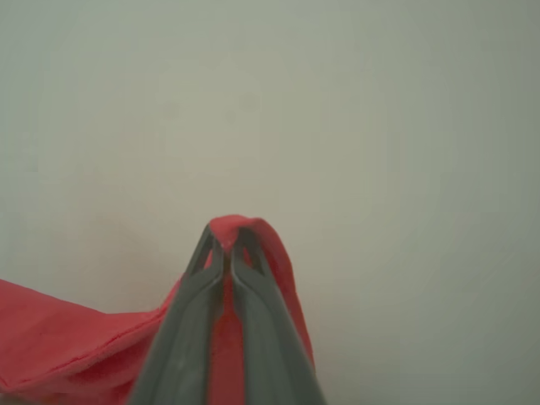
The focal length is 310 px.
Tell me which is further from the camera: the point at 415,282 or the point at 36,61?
the point at 36,61

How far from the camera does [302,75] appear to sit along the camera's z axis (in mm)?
320

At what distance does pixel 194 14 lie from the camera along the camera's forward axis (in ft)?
1.318

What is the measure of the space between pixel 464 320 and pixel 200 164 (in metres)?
0.341

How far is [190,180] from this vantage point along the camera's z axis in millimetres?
360

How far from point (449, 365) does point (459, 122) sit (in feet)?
0.911

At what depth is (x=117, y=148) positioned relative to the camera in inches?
15.39

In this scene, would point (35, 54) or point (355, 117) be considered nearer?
point (355, 117)

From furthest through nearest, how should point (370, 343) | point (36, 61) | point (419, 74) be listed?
point (36, 61) > point (370, 343) > point (419, 74)

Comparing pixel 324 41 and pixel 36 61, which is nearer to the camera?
pixel 324 41

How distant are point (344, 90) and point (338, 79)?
0.012 metres

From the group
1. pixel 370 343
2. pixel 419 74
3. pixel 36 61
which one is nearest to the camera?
pixel 419 74

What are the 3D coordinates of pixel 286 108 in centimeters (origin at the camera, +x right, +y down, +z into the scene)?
(1.5, -9.6, 32.6)

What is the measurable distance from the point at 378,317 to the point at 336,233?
11.2cm

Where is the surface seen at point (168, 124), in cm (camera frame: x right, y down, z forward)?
(-12.2, -9.3, 36.3)

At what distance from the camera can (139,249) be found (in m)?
0.399

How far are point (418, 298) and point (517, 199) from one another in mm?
135

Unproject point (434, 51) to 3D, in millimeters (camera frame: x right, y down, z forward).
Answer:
(146, -136, 298)

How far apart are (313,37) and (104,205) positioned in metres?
0.324

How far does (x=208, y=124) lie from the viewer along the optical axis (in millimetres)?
343

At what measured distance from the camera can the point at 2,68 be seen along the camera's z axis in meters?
0.465

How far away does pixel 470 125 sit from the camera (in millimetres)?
306

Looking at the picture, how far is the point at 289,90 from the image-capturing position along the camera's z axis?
0.323 metres
